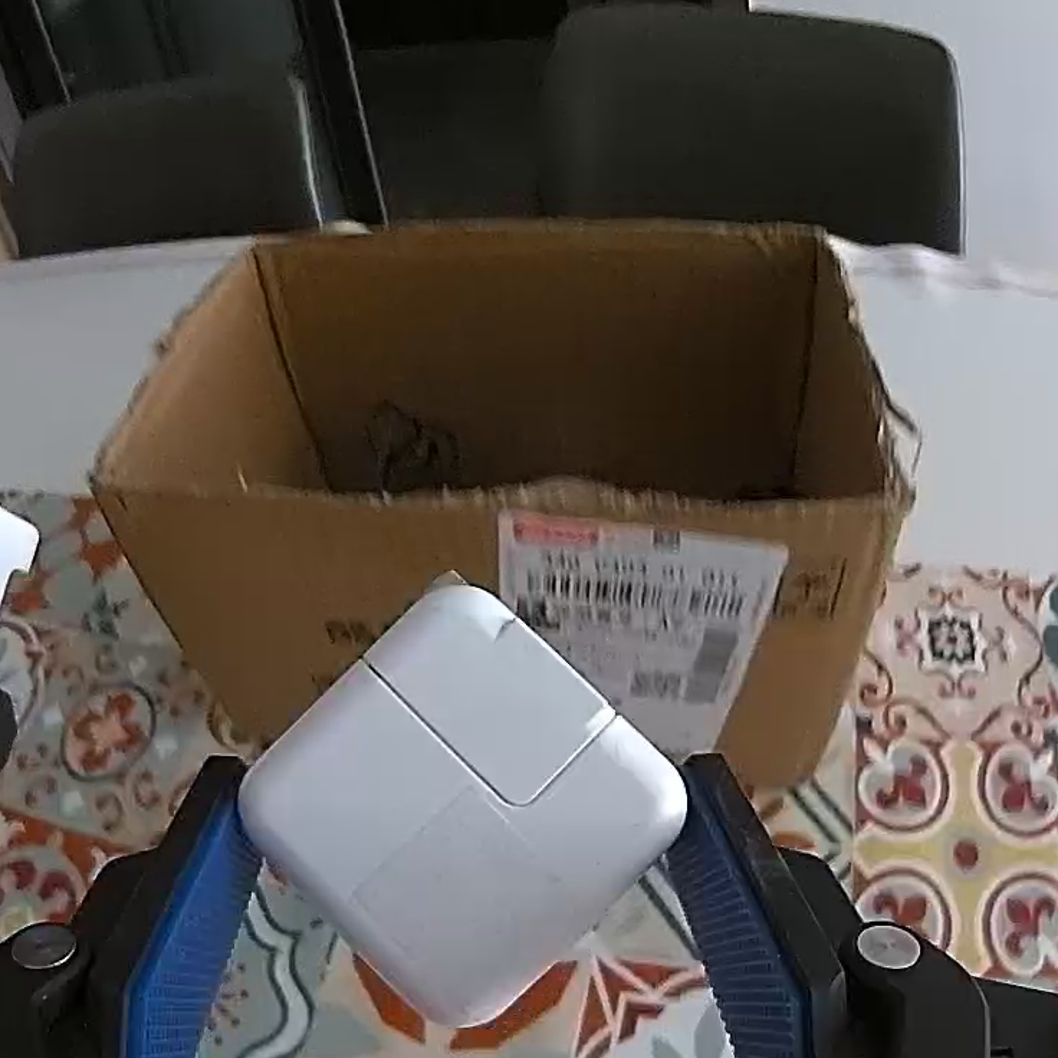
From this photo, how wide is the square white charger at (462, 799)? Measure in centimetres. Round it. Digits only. 4
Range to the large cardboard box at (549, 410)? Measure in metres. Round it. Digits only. 0.39
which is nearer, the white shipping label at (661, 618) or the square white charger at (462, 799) square white charger
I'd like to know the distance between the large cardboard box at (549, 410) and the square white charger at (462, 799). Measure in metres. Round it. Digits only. 0.30
